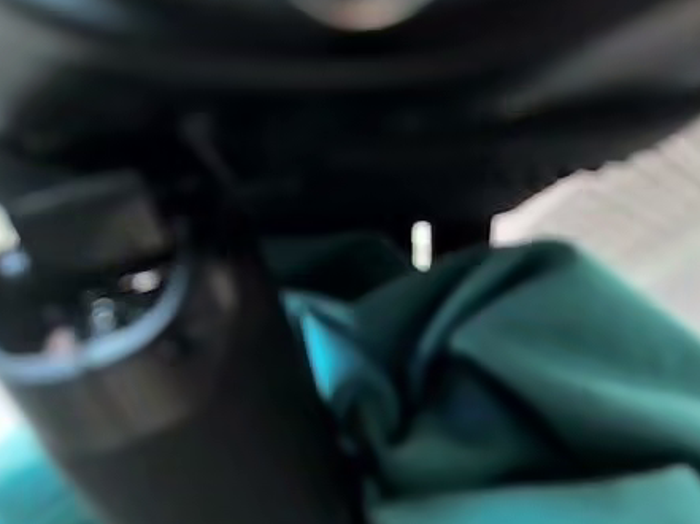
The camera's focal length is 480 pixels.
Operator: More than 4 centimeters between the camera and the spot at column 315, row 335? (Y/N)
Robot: Y
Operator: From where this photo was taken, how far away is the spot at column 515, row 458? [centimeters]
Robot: Estimated at 6.6 centimeters.
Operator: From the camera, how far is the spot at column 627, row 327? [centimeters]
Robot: Maybe 7.1 centimeters.
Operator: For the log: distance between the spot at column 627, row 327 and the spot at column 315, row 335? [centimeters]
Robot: Estimated: 4.9 centimeters.
